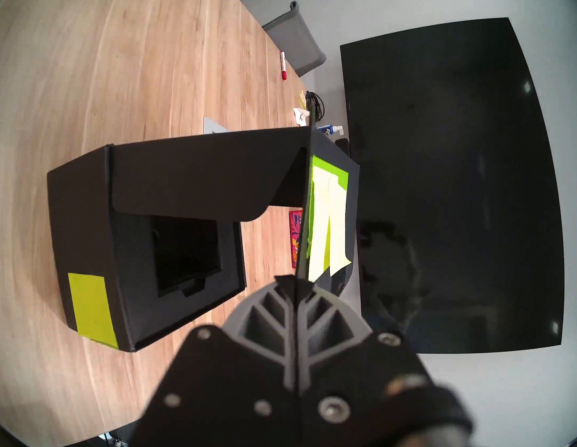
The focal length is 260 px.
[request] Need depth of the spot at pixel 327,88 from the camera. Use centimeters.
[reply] Depth: 149.5cm.
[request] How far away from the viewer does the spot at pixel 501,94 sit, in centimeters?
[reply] Around 104.3cm.
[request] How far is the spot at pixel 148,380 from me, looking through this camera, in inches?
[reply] The spot at pixel 148,380 sits about 16.3in away.
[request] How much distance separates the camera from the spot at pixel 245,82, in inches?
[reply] I'd say 30.9in.
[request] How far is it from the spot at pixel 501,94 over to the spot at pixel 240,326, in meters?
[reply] Estimated: 1.562m.
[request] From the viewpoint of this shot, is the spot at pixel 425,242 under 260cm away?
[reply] yes
